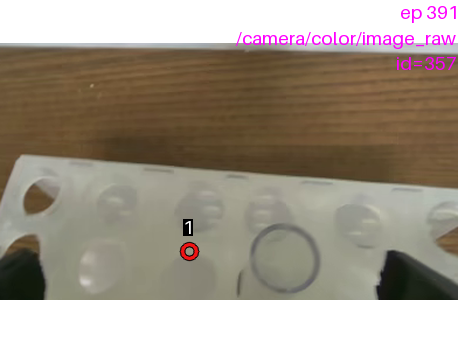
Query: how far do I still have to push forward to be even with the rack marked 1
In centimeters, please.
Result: 3.0 cm.
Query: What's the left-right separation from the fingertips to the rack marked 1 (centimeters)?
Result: 0.8 cm left.
